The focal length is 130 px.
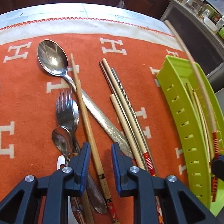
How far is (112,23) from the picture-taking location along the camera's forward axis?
24.8cm

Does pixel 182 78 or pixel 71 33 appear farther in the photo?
pixel 182 78

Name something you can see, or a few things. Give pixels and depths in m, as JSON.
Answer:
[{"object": "orange cloth", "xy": [23, 69], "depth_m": 0.141}, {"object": "fork", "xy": [65, 108], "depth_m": 0.129}, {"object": "wooden chopstick", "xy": [84, 108], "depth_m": 0.145}, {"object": "tray", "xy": [175, 98], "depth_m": 0.174}, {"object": "small spoon", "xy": [62, 141], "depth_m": 0.121}, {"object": "large spoon", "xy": [52, 57], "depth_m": 0.146}]

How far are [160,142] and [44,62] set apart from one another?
0.194m

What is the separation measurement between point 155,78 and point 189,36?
2.226ft

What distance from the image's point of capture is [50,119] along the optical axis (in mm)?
131

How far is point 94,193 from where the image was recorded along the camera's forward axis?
0.366ft

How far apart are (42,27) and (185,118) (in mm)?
308

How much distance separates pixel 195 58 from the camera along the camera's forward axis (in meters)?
0.573

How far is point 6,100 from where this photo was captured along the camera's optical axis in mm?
118

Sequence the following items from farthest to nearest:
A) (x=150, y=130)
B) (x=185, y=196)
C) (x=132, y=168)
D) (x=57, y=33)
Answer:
(x=57, y=33), (x=150, y=130), (x=132, y=168), (x=185, y=196)

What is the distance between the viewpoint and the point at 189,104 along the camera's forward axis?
0.147 metres

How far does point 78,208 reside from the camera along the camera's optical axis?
9.8 centimetres

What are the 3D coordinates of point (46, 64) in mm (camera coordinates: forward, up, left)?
(143, 64, 86)

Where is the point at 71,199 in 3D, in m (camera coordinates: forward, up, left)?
(0.102, -0.092, 0.040)

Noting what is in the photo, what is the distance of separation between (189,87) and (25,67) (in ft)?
1.004

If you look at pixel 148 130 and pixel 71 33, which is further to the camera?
pixel 71 33

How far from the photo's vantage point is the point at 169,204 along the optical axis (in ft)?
0.164
